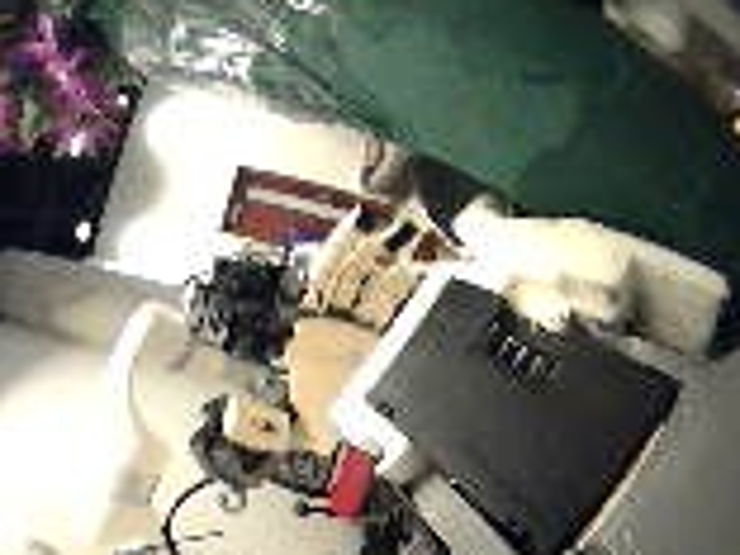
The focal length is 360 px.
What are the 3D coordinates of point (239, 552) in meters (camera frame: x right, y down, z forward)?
(-0.596, 1.471, 1.479)

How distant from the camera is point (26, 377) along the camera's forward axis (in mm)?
1627

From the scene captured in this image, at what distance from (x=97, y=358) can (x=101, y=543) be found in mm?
2444

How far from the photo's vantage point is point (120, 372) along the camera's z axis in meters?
0.338

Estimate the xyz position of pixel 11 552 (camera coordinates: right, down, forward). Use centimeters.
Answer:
(-155.9, 122.2, 73.1)

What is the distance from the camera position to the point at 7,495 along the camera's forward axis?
94.8cm

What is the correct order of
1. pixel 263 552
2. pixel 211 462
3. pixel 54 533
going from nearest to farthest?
pixel 211 462 → pixel 54 533 → pixel 263 552

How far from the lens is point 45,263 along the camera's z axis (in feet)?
6.418

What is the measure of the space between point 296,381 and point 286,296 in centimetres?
6.2

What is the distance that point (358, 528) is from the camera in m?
2.054

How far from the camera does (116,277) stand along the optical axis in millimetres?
2071

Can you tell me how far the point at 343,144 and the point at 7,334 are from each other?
161.24 inches

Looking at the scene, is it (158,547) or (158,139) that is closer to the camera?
(158,547)

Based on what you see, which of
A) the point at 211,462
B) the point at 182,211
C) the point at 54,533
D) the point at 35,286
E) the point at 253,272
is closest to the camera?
the point at 211,462

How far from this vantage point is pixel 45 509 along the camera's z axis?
1.026 metres

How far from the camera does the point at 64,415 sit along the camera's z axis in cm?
155.7

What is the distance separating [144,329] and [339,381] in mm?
254

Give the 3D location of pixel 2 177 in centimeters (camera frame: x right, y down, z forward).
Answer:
(-286.5, -113.6, 201.7)

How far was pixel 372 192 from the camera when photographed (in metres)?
4.071

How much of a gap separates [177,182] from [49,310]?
2.345 meters

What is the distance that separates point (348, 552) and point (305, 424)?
2.291m

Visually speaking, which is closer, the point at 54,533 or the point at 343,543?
the point at 54,533

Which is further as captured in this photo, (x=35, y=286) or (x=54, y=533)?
(x=35, y=286)
